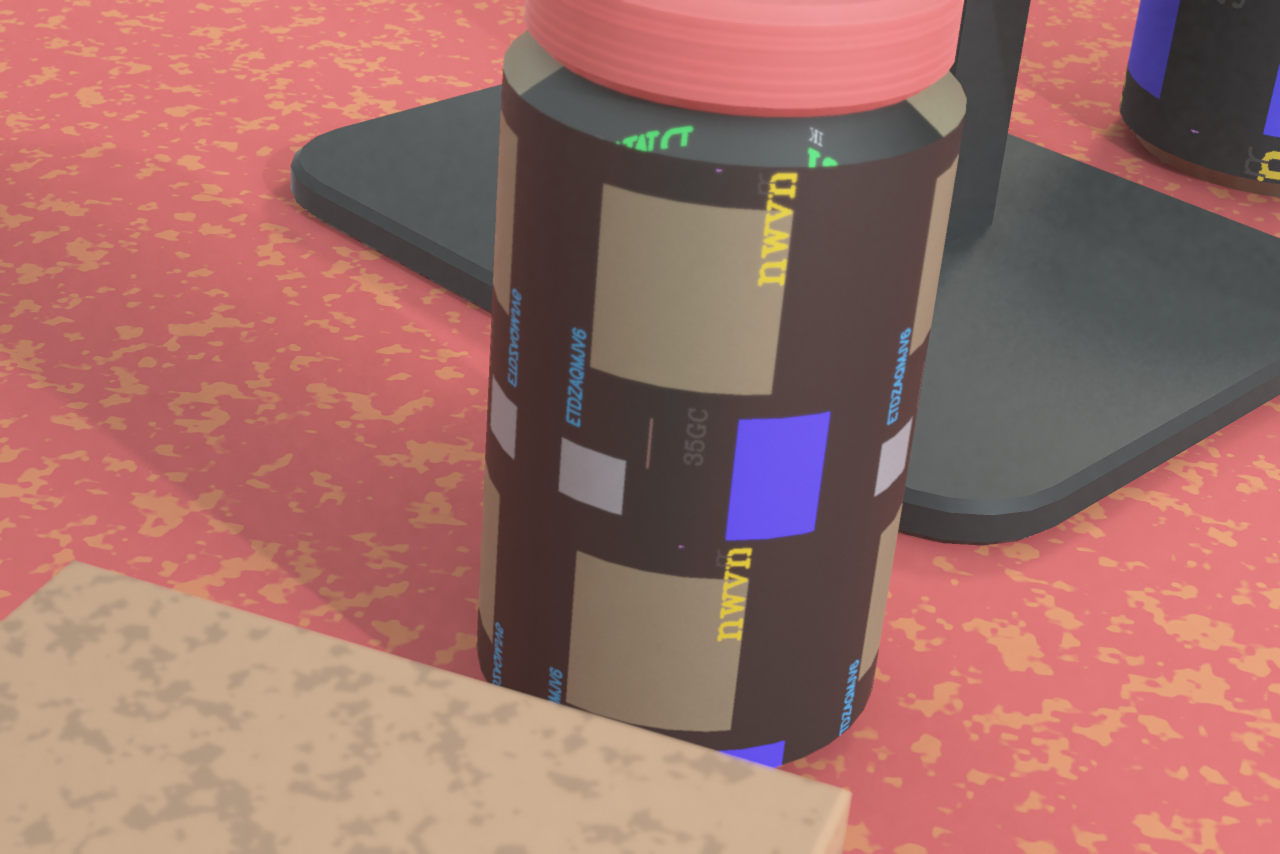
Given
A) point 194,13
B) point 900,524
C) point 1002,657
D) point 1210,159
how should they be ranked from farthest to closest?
point 194,13, point 1210,159, point 900,524, point 1002,657

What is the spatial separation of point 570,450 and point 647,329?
0.98 inches

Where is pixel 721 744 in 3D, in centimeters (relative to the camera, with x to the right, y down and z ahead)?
(1.2, 4.8, 31.6)

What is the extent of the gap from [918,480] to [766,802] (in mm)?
204

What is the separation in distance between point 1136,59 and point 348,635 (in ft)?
1.032

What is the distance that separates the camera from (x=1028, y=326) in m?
0.454

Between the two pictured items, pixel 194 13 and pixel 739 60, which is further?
pixel 194 13

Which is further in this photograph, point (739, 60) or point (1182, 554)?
point (1182, 554)

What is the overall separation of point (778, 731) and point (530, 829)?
5.28 inches

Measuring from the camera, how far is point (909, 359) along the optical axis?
301 mm

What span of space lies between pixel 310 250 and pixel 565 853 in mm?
314

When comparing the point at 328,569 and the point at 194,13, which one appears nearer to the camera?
the point at 328,569

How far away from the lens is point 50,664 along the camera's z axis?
20.4 cm

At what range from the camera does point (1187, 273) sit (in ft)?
1.589

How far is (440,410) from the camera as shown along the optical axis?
1.387 feet

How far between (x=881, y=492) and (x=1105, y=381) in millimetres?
140

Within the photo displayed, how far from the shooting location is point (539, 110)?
0.281 m

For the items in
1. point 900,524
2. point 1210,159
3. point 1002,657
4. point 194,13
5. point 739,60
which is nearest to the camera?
point 739,60

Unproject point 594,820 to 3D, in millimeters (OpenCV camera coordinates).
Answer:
(-4, 36, 190)

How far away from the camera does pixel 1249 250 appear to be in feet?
1.635

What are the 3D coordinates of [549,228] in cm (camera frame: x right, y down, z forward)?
(-1.2, -2.7, 28.6)

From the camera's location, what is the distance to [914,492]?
390 millimetres

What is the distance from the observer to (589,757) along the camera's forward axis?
19.8 centimetres
